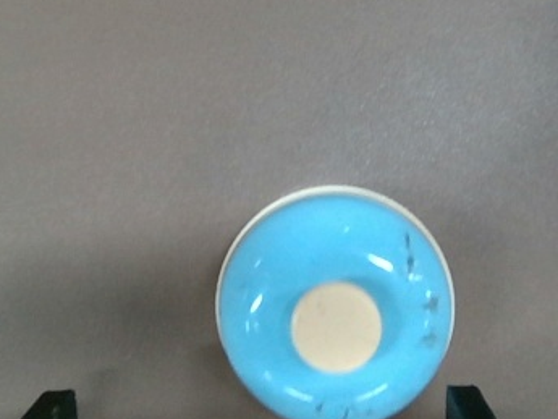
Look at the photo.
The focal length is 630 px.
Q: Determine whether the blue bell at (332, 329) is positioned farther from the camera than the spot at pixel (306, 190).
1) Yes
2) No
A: 2)
